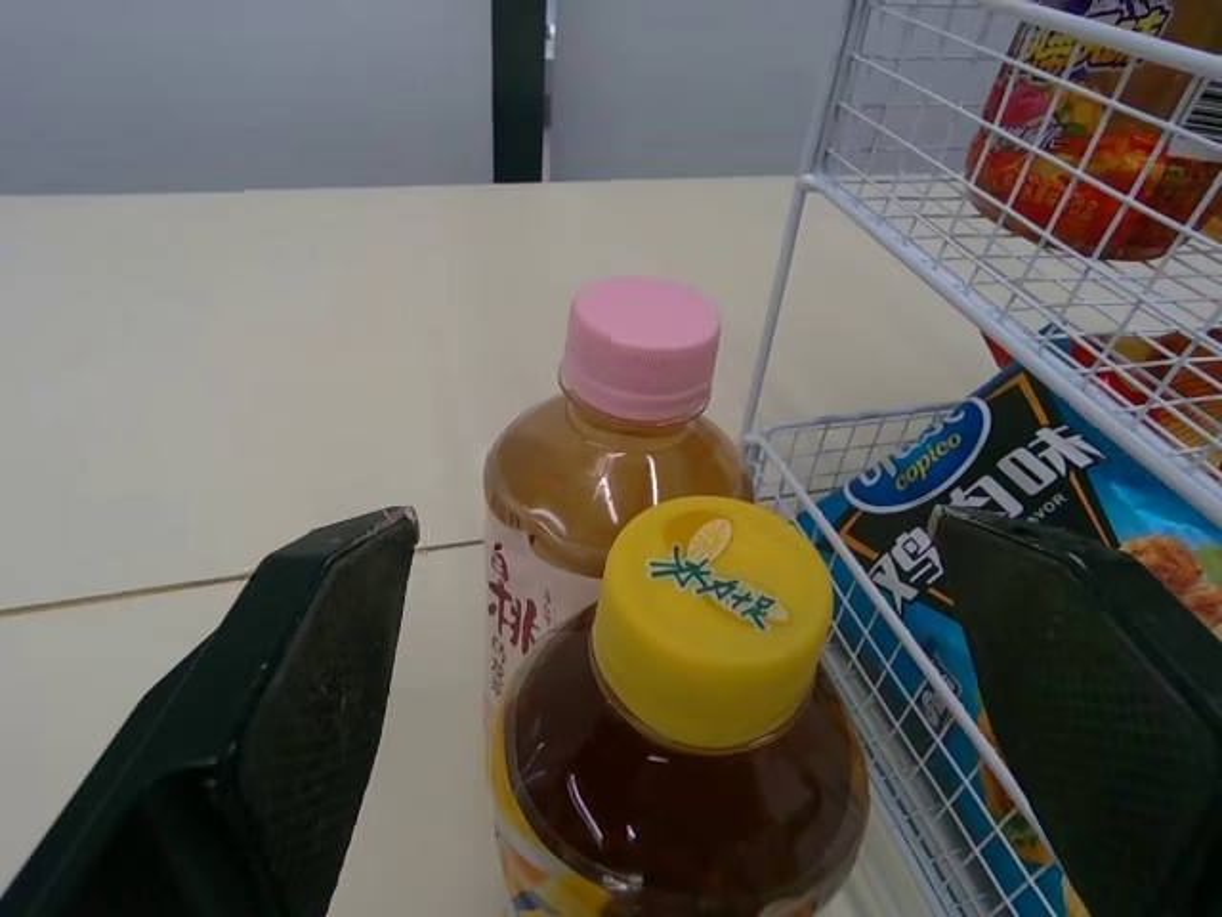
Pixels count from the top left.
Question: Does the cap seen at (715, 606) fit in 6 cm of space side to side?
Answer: Yes.

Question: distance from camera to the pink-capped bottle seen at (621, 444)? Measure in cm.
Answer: The pink-capped bottle seen at (621, 444) is at a depth of 15.0 cm.

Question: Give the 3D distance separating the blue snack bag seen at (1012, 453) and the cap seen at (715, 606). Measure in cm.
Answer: Measured point to point, the blue snack bag seen at (1012, 453) and the cap seen at (715, 606) are 16.3 cm apart.

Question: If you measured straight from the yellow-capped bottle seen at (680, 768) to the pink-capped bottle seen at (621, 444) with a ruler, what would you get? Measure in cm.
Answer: The direct distance between the yellow-capped bottle seen at (680, 768) and the pink-capped bottle seen at (621, 444) works out to 6.7 cm.

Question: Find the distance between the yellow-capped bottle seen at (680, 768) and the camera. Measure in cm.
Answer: The camera sees the yellow-capped bottle seen at (680, 768) at a depth of 10.0 cm.

